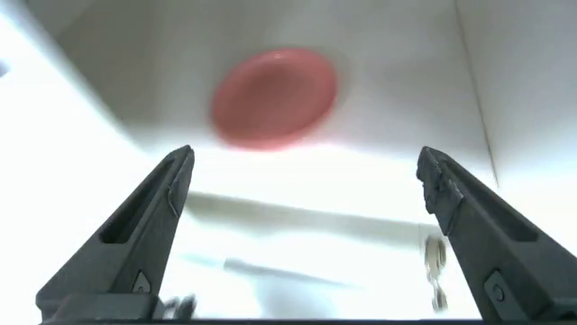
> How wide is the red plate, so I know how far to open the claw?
That'd be about 16.8 cm.
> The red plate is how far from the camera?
Somewhere near 38.3 cm.
